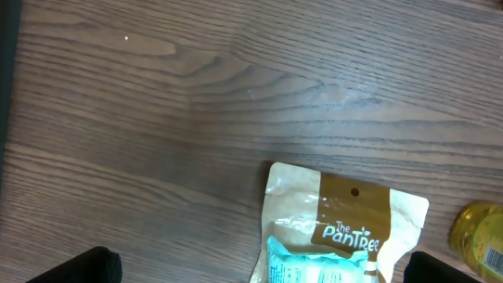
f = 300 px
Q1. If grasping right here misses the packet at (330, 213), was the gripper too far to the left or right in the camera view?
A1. left

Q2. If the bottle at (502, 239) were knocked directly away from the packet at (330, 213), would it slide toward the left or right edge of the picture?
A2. right

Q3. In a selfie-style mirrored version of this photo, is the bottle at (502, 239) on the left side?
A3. yes

